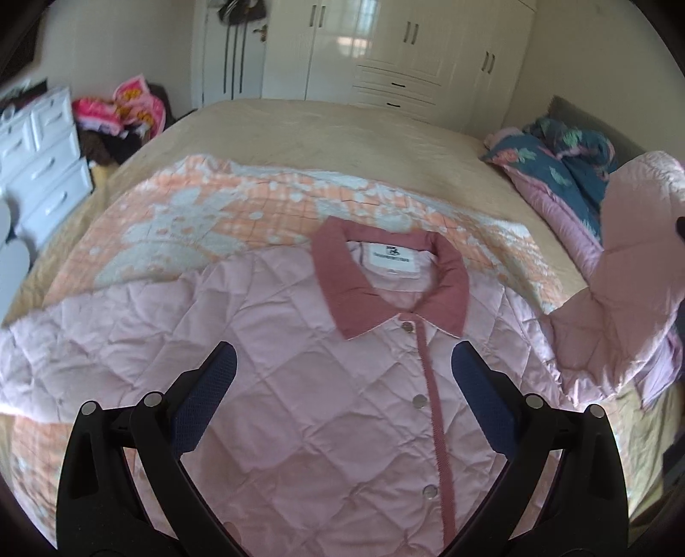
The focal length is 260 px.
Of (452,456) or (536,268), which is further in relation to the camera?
(536,268)

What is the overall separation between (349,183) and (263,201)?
0.603 feet

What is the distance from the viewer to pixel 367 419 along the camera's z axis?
22.4 cm

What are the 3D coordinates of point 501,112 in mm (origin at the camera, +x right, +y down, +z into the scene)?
(1617, -1639, 1958)

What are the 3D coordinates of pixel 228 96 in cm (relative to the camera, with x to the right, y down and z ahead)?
(-128.5, -198.9, 228.9)

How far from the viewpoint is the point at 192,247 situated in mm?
359

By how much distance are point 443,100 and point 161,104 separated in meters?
2.386

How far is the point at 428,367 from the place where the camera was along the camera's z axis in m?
0.273

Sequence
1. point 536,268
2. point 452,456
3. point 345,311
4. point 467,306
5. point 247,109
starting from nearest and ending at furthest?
point 452,456 < point 345,311 < point 467,306 < point 536,268 < point 247,109

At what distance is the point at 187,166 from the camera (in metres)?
0.443

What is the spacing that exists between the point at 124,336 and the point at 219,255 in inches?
7.35

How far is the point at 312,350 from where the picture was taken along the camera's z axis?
10.43 inches

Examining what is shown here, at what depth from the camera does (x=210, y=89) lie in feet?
7.198

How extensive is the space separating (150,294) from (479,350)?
41.0 cm

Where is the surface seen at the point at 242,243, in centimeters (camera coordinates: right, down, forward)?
(-15.5, -4.6, 38.4)

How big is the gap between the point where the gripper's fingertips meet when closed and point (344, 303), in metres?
0.177

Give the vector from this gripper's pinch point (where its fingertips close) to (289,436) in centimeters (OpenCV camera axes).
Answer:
(-4.7, 11.1, 6.8)

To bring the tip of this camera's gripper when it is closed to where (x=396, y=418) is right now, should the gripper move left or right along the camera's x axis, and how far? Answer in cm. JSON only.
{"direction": "right", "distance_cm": 5.4}

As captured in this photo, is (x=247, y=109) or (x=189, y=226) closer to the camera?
(x=189, y=226)

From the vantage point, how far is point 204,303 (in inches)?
10.58

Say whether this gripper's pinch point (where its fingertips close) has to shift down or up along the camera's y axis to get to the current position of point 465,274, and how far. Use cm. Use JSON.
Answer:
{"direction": "up", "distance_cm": 3.2}

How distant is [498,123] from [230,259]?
2.897 metres

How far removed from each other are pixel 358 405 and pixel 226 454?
0.444ft

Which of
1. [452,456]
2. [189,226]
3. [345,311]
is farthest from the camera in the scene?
[189,226]

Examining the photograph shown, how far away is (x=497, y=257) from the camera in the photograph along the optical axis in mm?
479

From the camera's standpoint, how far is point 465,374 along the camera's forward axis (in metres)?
0.092

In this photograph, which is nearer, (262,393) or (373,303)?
(262,393)
